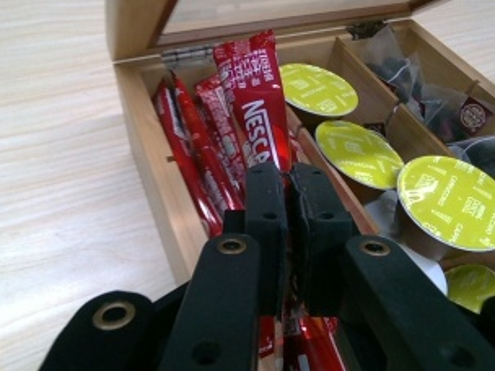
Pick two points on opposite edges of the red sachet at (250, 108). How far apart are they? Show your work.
Physical size ≈ 1.9 cm
Opposite edges: (231, 114), (283, 99)
Size in the image = √((283 − 231)² + (114 − 99)²) = 54 px
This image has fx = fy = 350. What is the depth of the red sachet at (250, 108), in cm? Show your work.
Distance from the camera = focal length × physical size ÷ size in the image = 350 × 1.9 ÷ 54 = 12.3 cm
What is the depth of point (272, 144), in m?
0.114
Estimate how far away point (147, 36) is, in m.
0.169
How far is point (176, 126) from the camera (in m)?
0.186
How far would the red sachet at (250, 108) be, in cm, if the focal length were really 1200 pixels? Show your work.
Distance from the camera = focal length × physical size ÷ size in the image = 1200 × 1.9 ÷ 54 = 42.2 cm
